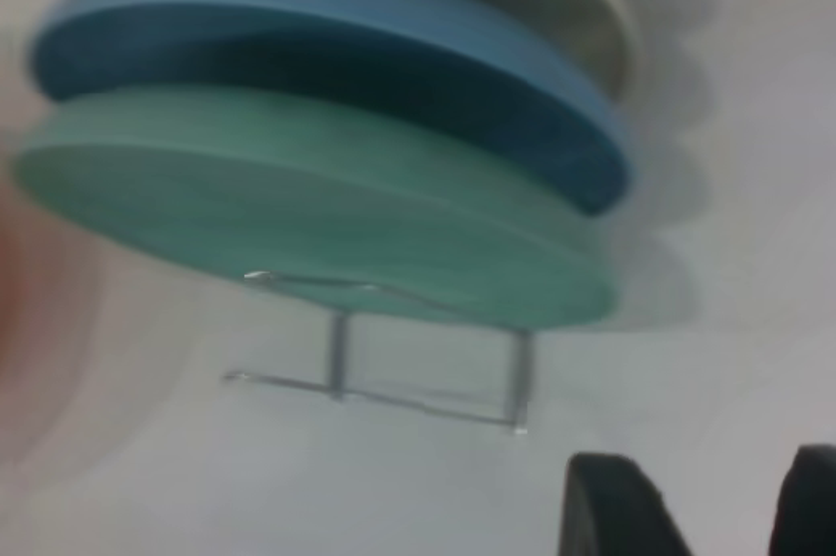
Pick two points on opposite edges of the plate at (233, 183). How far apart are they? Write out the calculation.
Actual span ≈ 16.8 cm
Opposite edges: (42, 125), (613, 282)
Apparent span = √((613 - 42)² + (282 - 125)²) = 592 px
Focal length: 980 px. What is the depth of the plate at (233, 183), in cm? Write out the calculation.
Distance from the camera = focal length × actual span / apparent span = 980 × 16.8 / 592 = 27.8 cm
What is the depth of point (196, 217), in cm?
31.5
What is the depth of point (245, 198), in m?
0.28
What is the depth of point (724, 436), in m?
0.35
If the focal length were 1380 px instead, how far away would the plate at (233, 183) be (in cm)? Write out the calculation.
Distance from the camera = focal length × actual span / apparent span = 1380 × 16.8 / 592 = 39.2 cm
